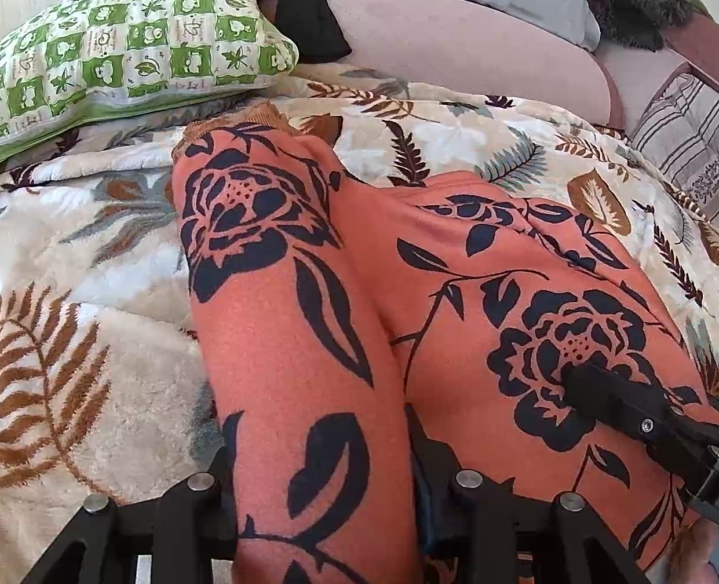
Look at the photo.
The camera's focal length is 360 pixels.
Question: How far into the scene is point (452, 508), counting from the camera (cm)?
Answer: ~7.0 cm

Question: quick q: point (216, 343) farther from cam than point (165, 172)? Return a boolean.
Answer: false

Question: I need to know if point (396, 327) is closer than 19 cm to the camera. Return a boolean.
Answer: true

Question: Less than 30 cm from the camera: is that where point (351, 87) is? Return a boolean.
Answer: false

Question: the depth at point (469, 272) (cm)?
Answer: ~15.9 cm

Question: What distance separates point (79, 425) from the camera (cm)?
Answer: ~12.4 cm

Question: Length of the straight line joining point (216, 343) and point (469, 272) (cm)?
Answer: ~11.4 cm

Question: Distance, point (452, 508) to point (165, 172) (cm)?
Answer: ~32.0 cm

